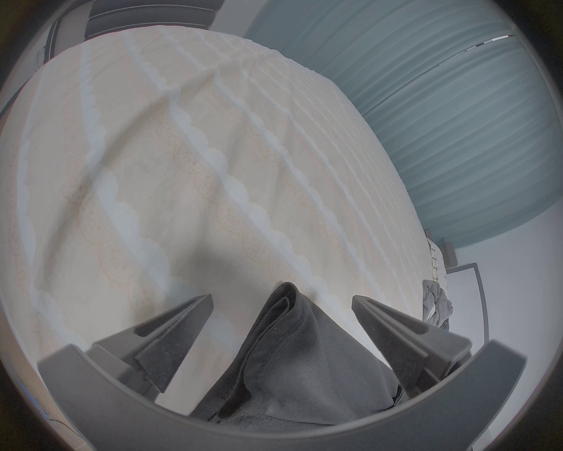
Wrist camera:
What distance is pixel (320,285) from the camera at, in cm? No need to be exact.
14 cm
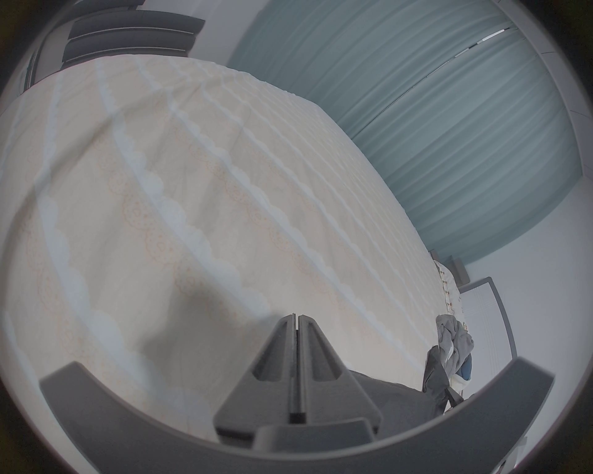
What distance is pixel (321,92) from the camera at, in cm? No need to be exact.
99 cm
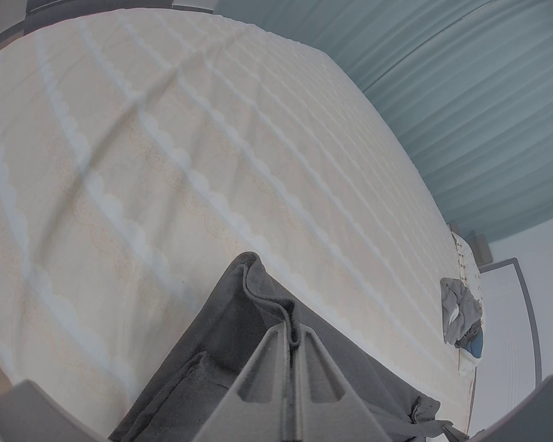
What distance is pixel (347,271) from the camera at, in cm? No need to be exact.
25 cm
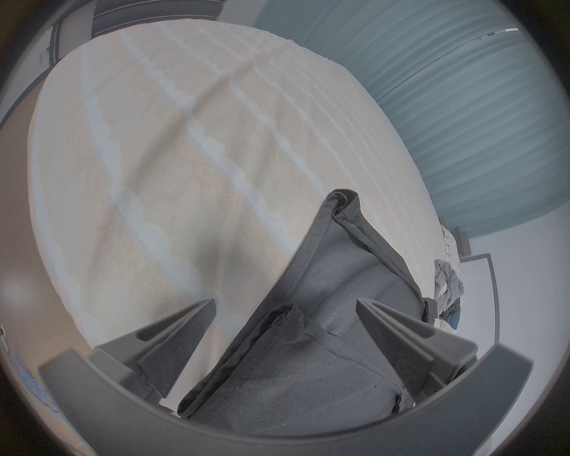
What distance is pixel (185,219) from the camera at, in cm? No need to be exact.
9 cm
